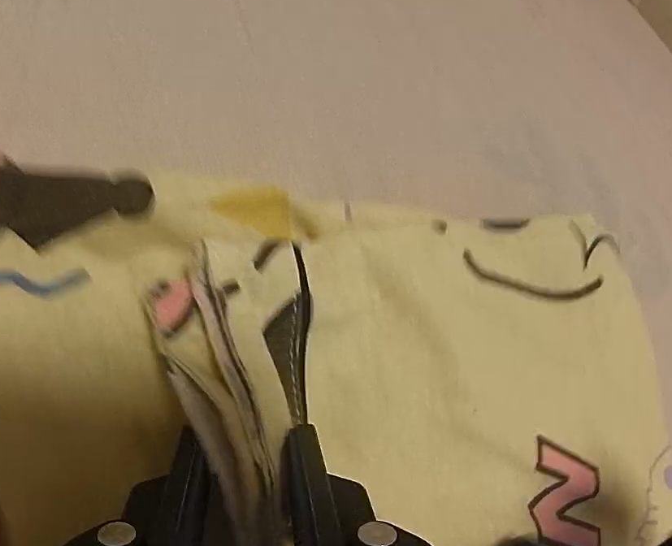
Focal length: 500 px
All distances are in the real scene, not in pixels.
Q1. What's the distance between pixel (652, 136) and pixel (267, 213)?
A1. ~36.1 centimetres.

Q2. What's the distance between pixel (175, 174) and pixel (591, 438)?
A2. ~16.9 centimetres.

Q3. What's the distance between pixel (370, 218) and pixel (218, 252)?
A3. ~5.6 centimetres.

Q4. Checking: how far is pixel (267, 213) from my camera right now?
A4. ~14.7 centimetres.

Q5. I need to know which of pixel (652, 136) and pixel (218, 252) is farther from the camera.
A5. Pixel (652, 136).

